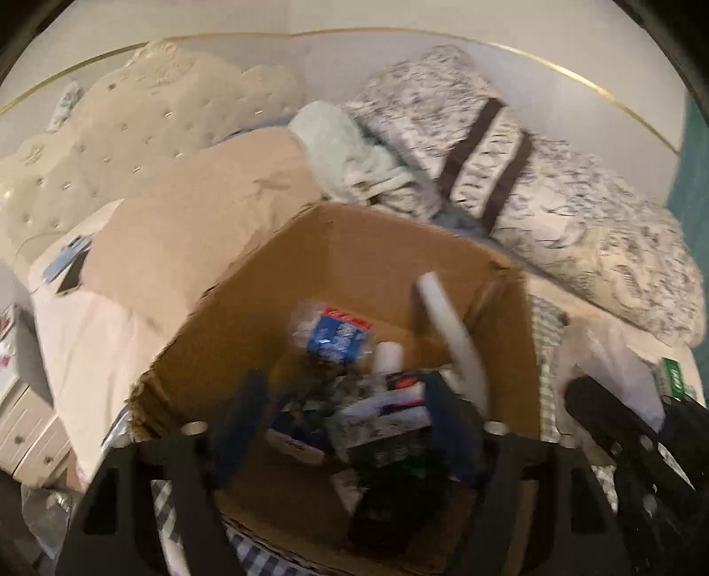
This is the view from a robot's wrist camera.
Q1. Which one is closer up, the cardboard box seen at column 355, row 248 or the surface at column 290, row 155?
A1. the cardboard box seen at column 355, row 248

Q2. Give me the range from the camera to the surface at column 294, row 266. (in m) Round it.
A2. 0.26 meters

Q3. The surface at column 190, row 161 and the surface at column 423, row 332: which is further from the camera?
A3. the surface at column 190, row 161

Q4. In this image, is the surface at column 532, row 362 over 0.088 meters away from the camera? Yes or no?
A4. yes

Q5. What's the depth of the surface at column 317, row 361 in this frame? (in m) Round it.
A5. 0.27 meters

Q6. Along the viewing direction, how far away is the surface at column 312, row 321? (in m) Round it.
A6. 0.26 meters

